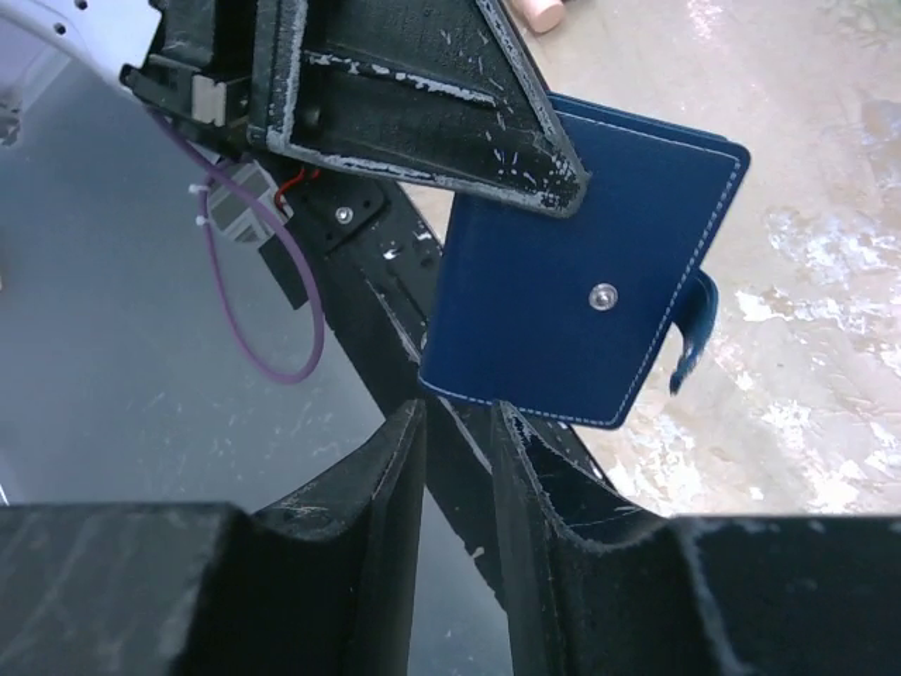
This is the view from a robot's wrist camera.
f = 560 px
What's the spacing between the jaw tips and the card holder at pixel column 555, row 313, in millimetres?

49

